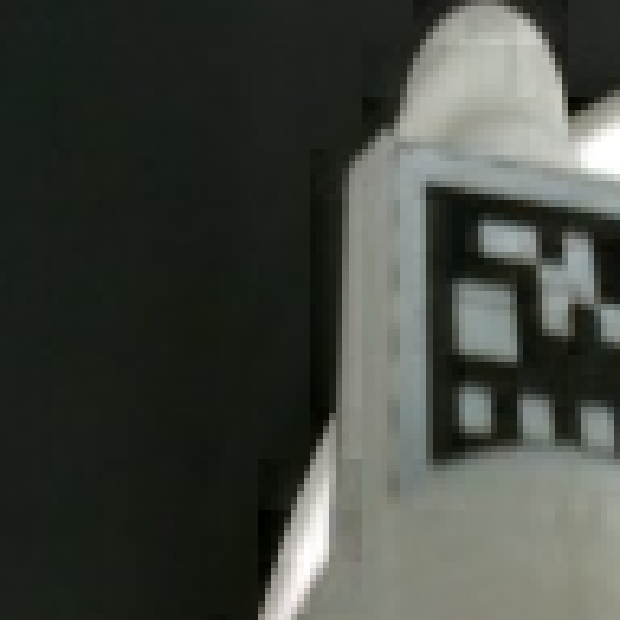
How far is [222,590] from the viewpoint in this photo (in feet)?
0.63

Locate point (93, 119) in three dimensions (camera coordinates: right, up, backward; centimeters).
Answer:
(-3.6, 1.8, -18.4)

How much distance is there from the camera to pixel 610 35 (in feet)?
0.60

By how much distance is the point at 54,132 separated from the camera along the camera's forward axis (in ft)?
0.60

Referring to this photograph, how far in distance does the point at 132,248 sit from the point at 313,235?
0.03 meters

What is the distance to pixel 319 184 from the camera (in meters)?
0.18

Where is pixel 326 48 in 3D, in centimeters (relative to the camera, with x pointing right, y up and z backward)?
(0.3, 2.6, -18.3)

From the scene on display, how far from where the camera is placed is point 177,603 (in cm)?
19.1

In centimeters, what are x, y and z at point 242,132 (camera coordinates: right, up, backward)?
(-1.2, 1.7, -18.4)

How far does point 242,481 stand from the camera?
7.45 inches

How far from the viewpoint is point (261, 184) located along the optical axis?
18.5 centimetres

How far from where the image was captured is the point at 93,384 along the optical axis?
188 millimetres

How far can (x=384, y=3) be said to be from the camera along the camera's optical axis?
182mm
